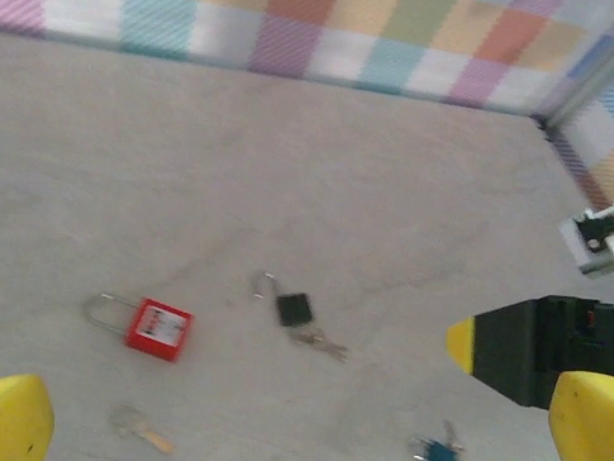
Prompt: With fingers that open to 5.2 centimetres, is the red padlock too wide for the gripper to close around it? Write 1 for yes and 0 for no.
Response: 0

Prompt: Please state whether the key is down or up from the red padlock in the image frame.
Response: down

